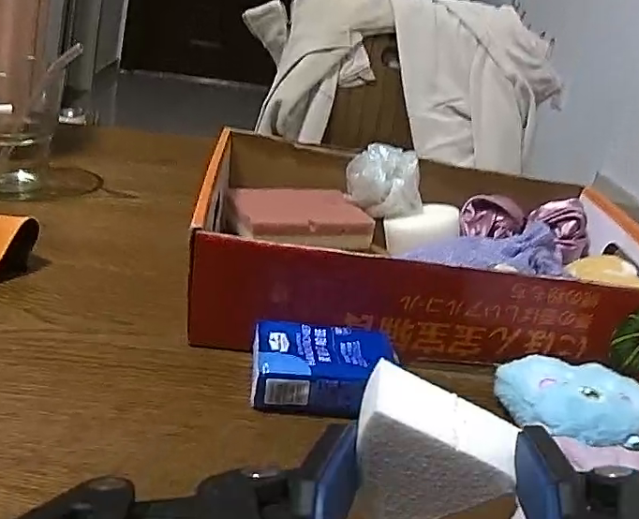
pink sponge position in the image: (302,214)
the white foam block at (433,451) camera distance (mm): 144
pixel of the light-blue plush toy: (580,401)
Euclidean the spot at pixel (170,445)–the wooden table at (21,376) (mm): 96
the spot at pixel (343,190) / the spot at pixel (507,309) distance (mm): 229
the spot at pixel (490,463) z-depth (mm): 142
